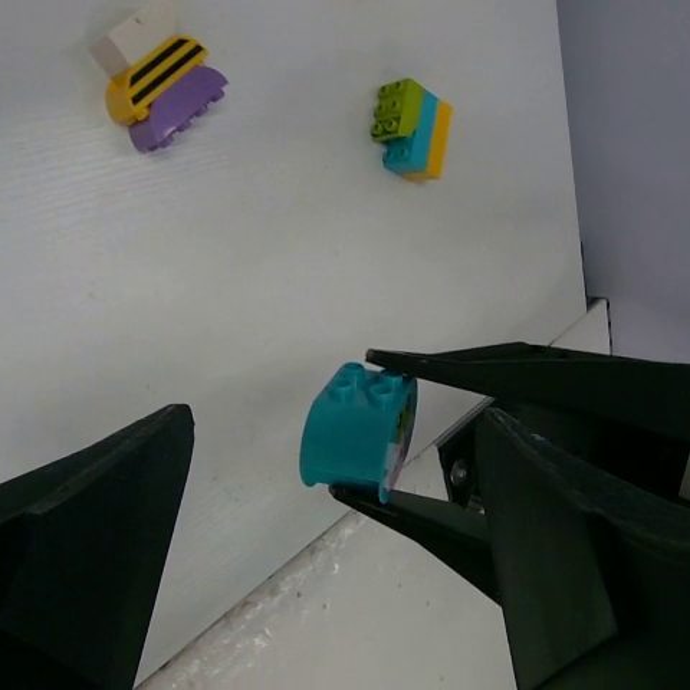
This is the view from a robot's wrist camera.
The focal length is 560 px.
Query: How far does the arm still need to advance before the fingertips are even with the lime green brick @ (396, 114)?
Result: 13.8 inches.
Query: How far is it from the fingertips to the purple brick @ (186, 101)?
Result: Around 10.1 inches to the purple brick @ (186, 101).
Query: For alignment with the lime green brick @ (396, 114), is a rightward move of the end effector required?
Result: yes
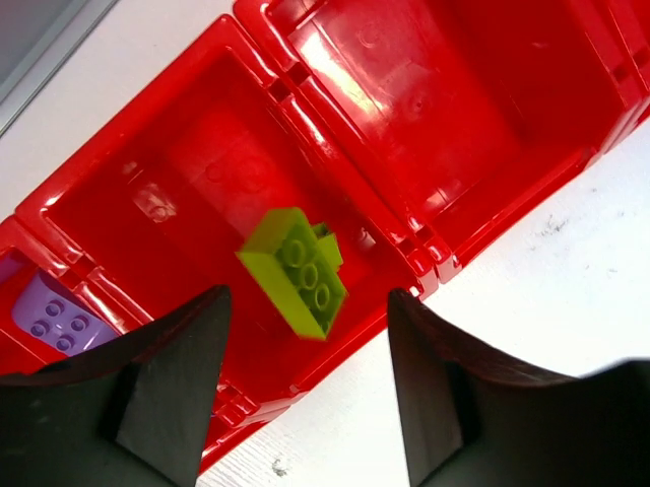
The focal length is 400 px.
Query: How far does the arm still need to advance before the fingertips are even with the purple brick @ (46, 309)?
Result: 1.4 inches.
Query: For alignment with the purple brick @ (46, 309), is a rightward move of the end effector required?
Result: no
